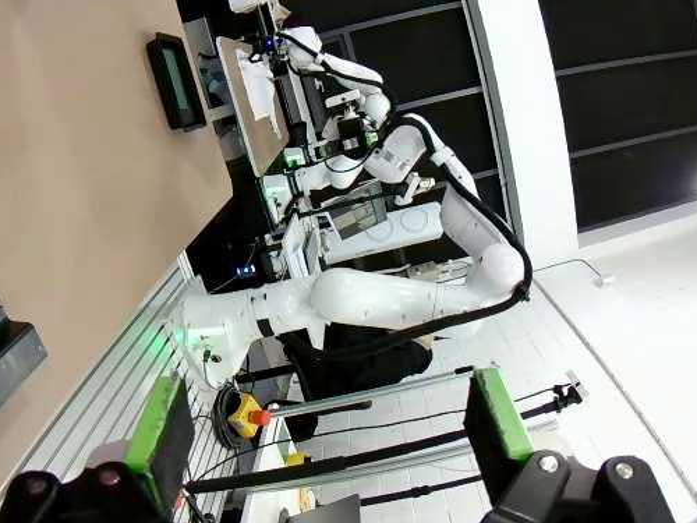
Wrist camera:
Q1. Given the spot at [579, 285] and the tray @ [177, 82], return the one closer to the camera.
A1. tray @ [177, 82]

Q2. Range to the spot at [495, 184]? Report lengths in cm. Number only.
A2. 500.8

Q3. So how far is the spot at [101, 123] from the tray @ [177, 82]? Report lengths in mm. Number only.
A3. 337

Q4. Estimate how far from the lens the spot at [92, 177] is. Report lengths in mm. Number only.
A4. 542

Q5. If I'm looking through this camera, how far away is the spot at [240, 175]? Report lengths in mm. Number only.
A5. 2070

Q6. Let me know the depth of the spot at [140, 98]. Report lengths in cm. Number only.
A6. 72.3

